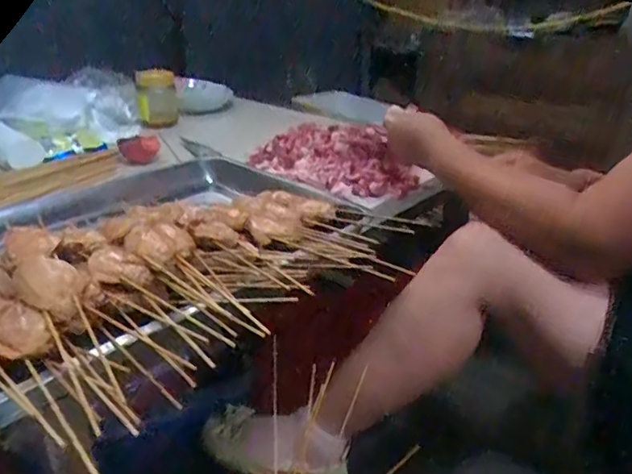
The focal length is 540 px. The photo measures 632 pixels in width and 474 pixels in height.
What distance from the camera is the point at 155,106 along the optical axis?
3.340ft

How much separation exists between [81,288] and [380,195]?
1.440 ft

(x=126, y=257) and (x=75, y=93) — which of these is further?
(x=75, y=93)

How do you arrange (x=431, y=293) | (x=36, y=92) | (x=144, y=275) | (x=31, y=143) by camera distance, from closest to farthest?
(x=144, y=275) → (x=431, y=293) → (x=31, y=143) → (x=36, y=92)

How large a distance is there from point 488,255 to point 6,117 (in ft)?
2.612

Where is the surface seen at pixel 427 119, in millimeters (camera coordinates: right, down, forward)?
(147, -154, 710)

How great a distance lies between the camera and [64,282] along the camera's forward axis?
43.6 cm

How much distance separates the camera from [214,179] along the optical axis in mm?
787

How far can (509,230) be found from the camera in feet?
2.687

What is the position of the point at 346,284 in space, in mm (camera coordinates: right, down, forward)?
(36, 57, 637)

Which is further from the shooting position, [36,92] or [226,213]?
[36,92]

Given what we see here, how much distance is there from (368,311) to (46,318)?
1.224ft

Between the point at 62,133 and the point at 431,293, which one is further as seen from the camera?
the point at 62,133

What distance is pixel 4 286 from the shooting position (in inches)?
17.66

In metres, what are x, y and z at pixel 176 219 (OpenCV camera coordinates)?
(-0.152, -0.019, 0.591)

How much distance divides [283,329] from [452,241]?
0.240 m

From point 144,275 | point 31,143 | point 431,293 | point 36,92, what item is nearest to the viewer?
point 144,275

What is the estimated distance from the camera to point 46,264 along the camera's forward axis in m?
0.452

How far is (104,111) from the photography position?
1010mm

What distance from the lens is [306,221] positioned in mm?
612

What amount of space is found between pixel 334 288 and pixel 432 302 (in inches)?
5.58

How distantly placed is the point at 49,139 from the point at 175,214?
41.6cm

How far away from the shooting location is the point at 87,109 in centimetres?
98.2
